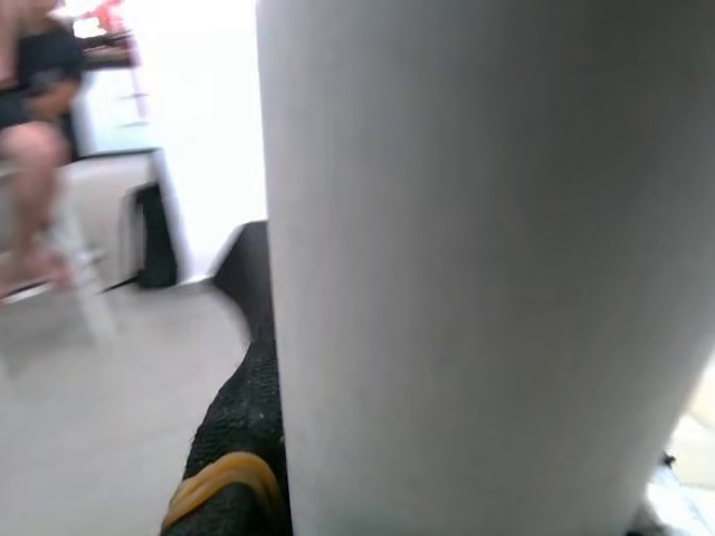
point (636, 254) observed depth (centimeters) = 4.5
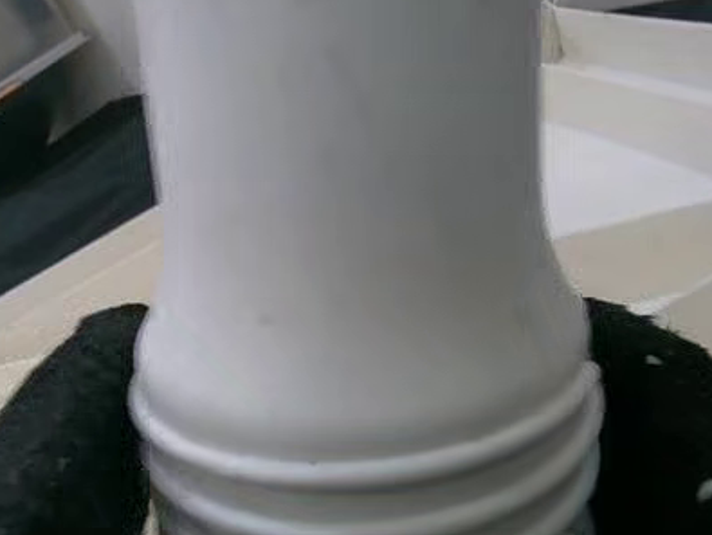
point (341, 249) observed depth (centimeters) = 6.1
